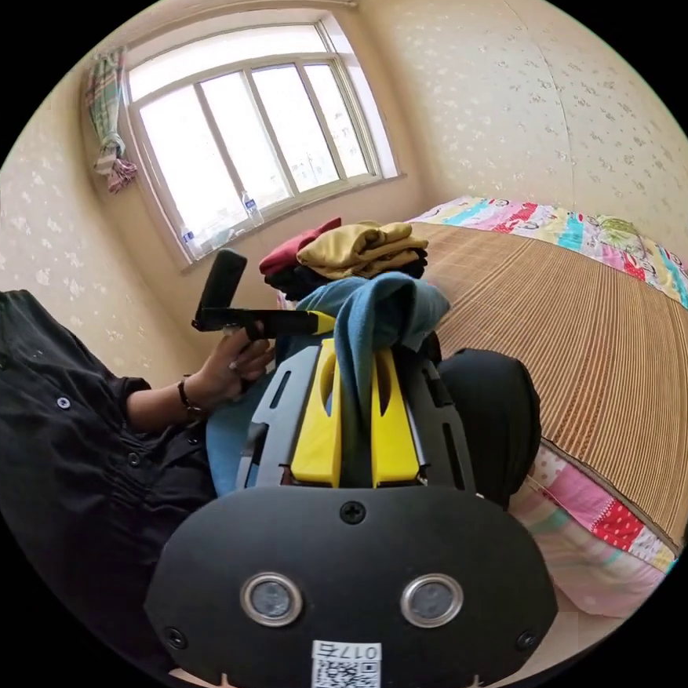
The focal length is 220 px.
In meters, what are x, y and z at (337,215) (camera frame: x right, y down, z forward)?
(-0.055, -1.004, 1.546)

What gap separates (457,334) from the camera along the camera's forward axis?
477mm

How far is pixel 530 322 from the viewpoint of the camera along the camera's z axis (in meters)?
0.41

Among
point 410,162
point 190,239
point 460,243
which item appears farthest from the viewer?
point 410,162

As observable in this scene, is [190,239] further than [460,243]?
Yes

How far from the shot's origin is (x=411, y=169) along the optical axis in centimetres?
162.5

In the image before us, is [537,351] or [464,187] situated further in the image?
[464,187]

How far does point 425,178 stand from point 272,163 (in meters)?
1.41

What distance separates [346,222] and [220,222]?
95.9 cm

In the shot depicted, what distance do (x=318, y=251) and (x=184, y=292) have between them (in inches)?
47.79

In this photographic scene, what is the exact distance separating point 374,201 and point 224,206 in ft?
3.93

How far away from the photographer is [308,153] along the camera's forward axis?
1388 mm

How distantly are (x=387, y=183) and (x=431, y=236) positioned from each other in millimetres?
1056

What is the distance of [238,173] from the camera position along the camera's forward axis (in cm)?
120.2

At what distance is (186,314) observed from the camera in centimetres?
130.1

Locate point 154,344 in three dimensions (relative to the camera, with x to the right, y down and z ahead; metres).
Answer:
(-1.028, 0.002, 0.929)

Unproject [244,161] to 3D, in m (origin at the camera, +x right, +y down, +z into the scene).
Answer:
(-0.751, -1.343, 1.189)

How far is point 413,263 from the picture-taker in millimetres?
588

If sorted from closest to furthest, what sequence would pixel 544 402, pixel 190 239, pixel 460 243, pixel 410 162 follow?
pixel 544 402
pixel 460 243
pixel 190 239
pixel 410 162

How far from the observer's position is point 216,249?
124.8cm

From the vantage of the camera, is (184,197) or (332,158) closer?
(184,197)

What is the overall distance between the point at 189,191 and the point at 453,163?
2.10m

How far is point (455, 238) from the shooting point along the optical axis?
2.911 feet
